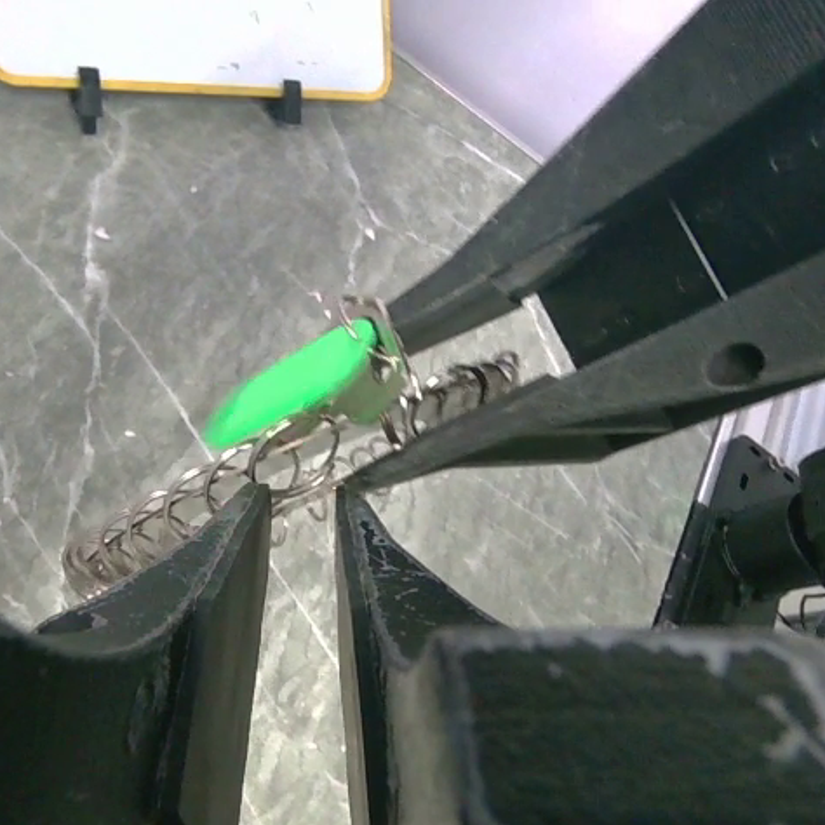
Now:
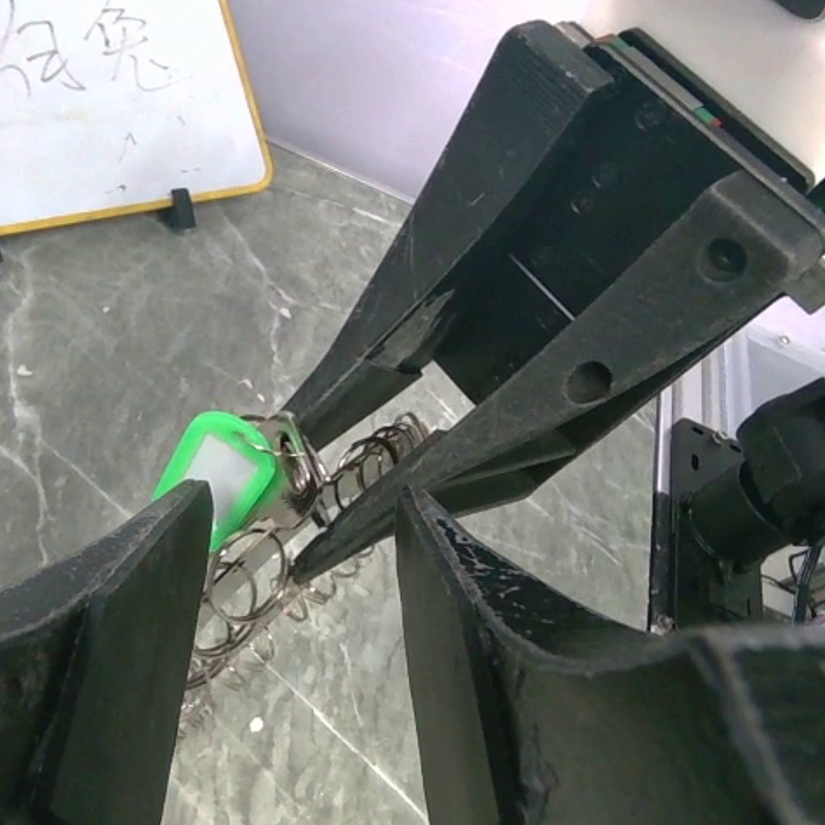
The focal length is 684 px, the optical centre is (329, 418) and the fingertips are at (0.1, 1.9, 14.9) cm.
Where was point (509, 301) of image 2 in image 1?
[649, 252]
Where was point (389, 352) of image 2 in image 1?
[510, 275]
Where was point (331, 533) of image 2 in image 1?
[404, 453]
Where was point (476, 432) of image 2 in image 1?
[591, 387]
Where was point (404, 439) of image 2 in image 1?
[499, 376]
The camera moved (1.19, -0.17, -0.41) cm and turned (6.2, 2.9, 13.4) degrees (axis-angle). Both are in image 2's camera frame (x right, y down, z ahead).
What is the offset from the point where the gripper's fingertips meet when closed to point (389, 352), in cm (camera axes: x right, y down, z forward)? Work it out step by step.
Match in image 1: (510, 275)
Lens distortion: small
With the camera's turn undone = (510, 275) rotated by (-6.2, -2.9, -13.4) degrees = (442, 319)
Disparity in x = 442 - 389 = 53 px
Pixels from centre = 442 - 329 = 113 px
Depth = (focal length · move right - pixels from centre · move ahead) / disparity = (684 · 1.19 - 113 · (-0.41)) / 53 = (813.96 - (-46.33)) / 53 = 860.29 / 53 = 16.2 cm
Right of the camera = (x - centre x) · depth / focal length = (389 - 329) · 16.2 / 684 = 1.4 cm
Down from the camera = (y - centre y) · depth / focal length = (352 - 418) · 16.2 / 684 = -1.6 cm
From the fingertips = (right, down, depth) - fingertips = (1.4, -1.6, 16.2) - (0.1, 1.9, 14.9) = (1.3, -3.5, 1.3) cm
Between the fingers? no
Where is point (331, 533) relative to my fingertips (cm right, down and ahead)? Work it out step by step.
Match in image 1: (404, 453)
Lens distortion: small
With the camera's turn undone = (404, 453) rotated by (-6.2, -2.9, -13.4) degrees = (385, 512)
Disparity in x = 385 - 331 = 54 px
Pixels from centre = 385 - 329 = 56 px
Depth = (focal length · move right - pixels from centre · move ahead) / disparity = (684 · 1.19 - 56 · (-0.41)) / 54 = (813.96 - (-22.96)) / 54 = 836.92 / 54 = 15.5 cm
Right of the camera = (x - centre x) · depth / focal length = (331 - 329) · 15.5 / 684 = 0.0 cm
Down from the camera = (y - centre y) · depth / focal length = (533 - 418) · 15.5 / 684 = 2.6 cm
From the fingertips = (right, down, depth) - fingertips = (0.0, 2.6, 15.5) - (0.1, 1.9, 14.9) = (-0.1, 0.7, 0.6) cm
Between the fingers? yes
